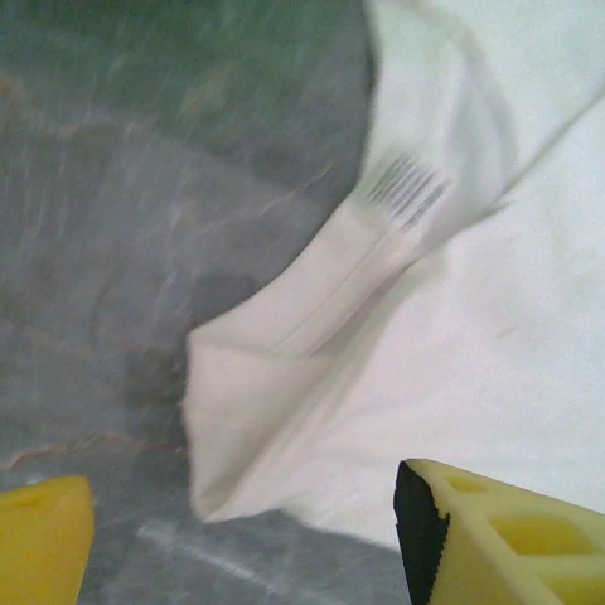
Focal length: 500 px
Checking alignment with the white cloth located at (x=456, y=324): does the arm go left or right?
Right.
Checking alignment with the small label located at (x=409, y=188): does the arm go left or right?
Right.
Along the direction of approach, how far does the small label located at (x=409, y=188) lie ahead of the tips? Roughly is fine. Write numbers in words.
Eleven centimetres.
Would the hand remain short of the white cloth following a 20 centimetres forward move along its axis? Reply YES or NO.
NO.
